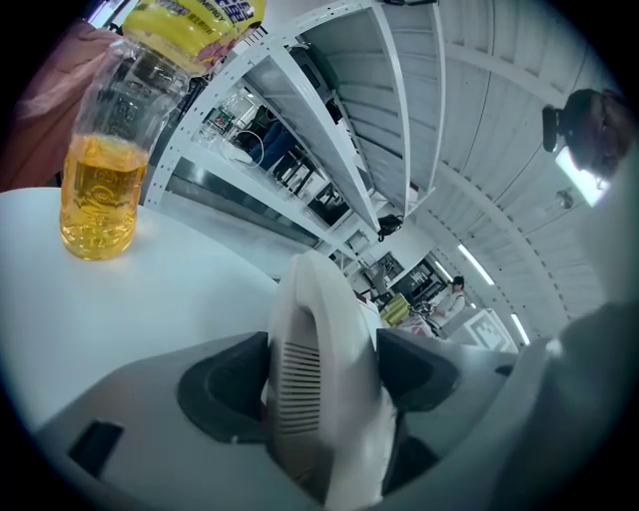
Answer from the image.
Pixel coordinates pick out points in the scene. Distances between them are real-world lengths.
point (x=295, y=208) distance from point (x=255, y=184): 12.5 inches.
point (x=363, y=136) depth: 41.6 inches.
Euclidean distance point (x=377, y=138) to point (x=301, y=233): 51.7 inches.
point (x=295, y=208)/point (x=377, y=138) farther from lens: Point (x=377, y=138).
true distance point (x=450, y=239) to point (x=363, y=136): 162.4 inches.
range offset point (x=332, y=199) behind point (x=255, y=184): 86.1 inches.
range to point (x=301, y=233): 73.7 inches.
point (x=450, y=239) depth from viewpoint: 137.1 inches.
